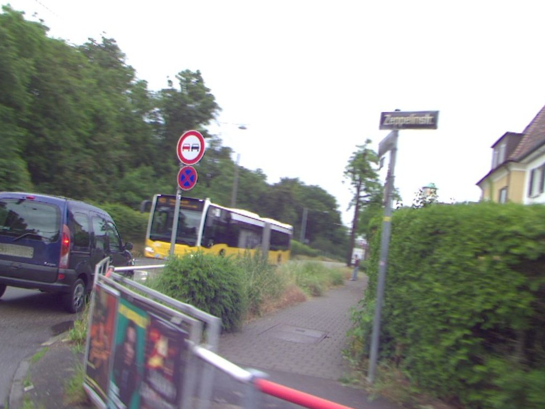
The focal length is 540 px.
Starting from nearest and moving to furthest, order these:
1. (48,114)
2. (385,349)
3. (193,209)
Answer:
(385,349) → (193,209) → (48,114)

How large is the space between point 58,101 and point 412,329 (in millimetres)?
31413

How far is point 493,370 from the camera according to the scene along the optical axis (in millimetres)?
4688

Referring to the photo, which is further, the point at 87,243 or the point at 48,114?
the point at 48,114

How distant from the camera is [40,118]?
31831 mm

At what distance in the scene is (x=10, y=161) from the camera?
87.6ft

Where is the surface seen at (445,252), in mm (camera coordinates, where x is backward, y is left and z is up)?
(-5298, -1693, -458)

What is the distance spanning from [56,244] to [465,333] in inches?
238

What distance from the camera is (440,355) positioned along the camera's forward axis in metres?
5.14

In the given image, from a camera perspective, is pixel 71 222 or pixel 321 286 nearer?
pixel 71 222

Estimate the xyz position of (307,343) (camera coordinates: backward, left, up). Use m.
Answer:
(-8.20, -0.53, -2.07)

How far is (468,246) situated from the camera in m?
5.04

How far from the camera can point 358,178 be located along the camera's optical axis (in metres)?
35.0

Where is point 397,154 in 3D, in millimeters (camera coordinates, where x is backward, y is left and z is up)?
(-5901, -1338, 510)

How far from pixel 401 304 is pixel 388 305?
0.37m

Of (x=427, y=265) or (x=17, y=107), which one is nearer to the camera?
(x=427, y=265)

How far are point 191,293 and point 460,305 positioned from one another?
4.07 metres

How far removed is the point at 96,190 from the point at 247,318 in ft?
88.8

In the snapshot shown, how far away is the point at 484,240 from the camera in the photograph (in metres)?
4.89

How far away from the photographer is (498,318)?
15.3 ft

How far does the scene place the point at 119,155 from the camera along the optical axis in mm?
39500

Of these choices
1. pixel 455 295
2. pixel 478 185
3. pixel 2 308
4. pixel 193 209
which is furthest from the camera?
pixel 478 185

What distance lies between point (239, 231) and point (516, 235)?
986 inches
